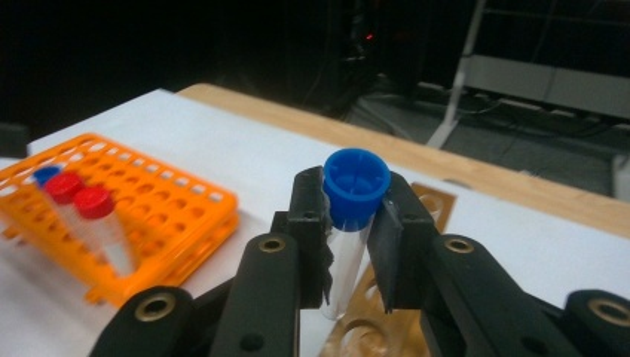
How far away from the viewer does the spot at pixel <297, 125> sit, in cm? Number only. 54.0
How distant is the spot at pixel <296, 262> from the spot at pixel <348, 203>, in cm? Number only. 2.5
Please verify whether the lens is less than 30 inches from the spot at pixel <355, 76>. Nope.
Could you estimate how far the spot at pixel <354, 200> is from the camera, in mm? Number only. 84
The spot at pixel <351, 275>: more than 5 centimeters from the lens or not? Yep.
